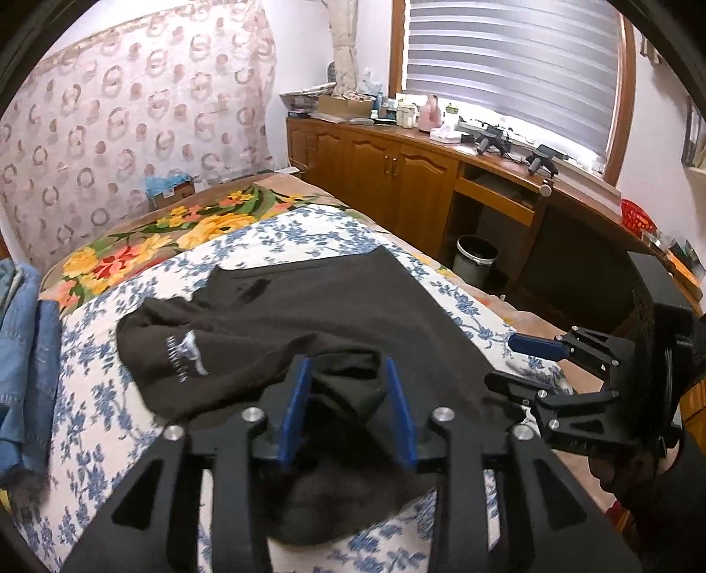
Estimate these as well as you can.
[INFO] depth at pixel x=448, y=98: 4.2 feet
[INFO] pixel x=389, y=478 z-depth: 0.5 feet
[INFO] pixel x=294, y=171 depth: 6.7 feet
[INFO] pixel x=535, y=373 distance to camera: 0.7 feet
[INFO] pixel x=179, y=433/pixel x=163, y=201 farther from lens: pixel x=163, y=201
